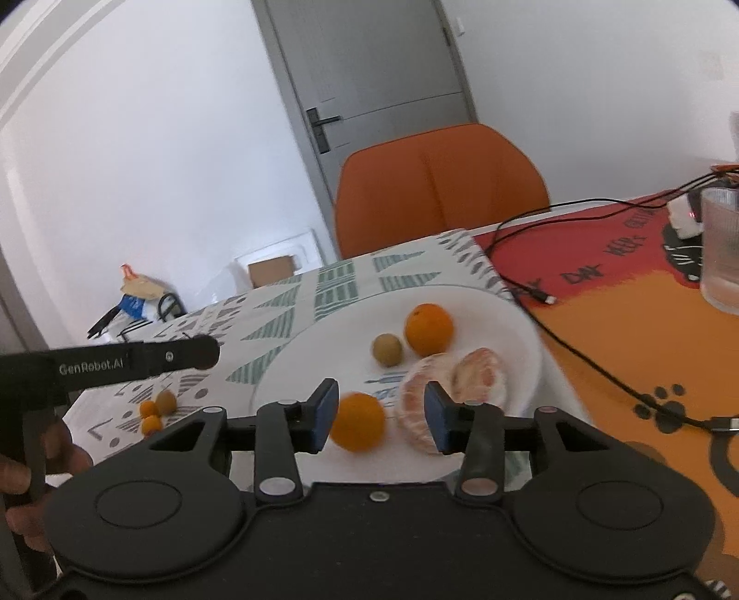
(1) When the plate at x=499, y=318 is moved to the tan fruit at x=387, y=350, does it go right or left in the photo?
Solution: left
(2) Hey, in this wrist-cam shot, is the plate at x=499, y=318 down or up from the orange at x=359, y=421?
Solution: up
(3) in the image, relative to the plate at x=499, y=318, is the orange at x=359, y=421 left or right?
Solution: left
(4) Would a finger opening of 4 centimetres be wide enough for the tan fruit at x=387, y=350?
Solution: yes
